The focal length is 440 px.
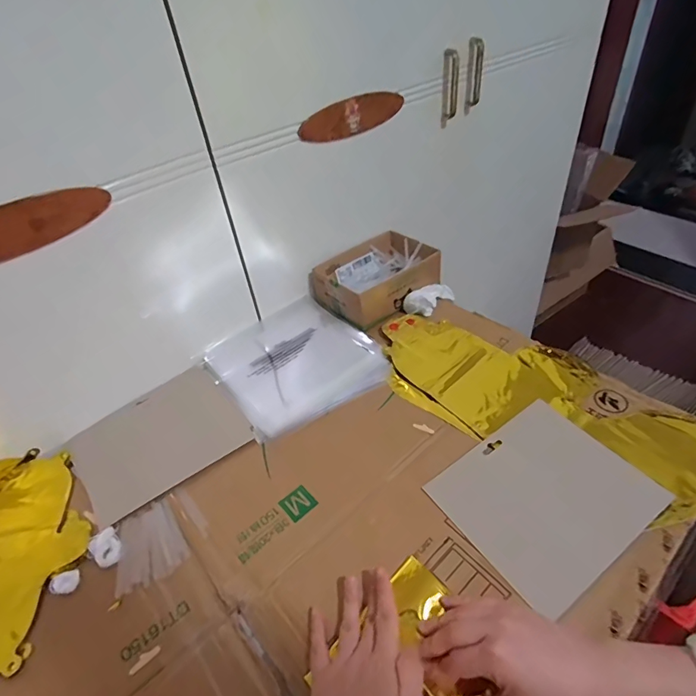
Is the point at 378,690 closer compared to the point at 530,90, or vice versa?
the point at 378,690

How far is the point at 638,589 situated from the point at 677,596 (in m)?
0.307

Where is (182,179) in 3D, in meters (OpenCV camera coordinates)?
(-0.232, -0.235, 0.612)

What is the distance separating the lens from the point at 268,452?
1.771 feet

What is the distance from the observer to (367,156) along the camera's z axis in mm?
1272

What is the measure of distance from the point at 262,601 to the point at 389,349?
366mm

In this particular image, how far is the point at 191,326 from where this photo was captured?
2.301ft

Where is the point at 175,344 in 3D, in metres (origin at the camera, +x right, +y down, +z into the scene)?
(-0.274, -0.005, 0.696)

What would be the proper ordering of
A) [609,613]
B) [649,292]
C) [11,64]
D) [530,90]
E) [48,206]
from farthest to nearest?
[649,292] > [530,90] > [11,64] > [48,206] > [609,613]

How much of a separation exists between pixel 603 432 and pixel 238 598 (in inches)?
17.89

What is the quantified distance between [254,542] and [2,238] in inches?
15.93

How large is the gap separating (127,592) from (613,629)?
449 millimetres

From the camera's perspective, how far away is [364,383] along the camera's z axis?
2.014 ft

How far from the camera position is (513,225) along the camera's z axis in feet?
4.363

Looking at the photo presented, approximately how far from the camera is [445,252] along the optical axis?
4.802ft

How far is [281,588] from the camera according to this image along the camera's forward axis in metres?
0.422

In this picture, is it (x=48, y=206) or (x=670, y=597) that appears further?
(x=670, y=597)

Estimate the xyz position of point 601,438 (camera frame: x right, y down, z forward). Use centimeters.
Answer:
(31.2, 11.1, 53.7)

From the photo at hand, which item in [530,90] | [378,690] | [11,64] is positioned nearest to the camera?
[378,690]

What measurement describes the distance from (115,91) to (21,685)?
27.73 inches

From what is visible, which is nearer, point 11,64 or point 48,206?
point 48,206

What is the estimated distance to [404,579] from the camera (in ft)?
1.374

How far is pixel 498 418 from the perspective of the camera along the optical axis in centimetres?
54.4
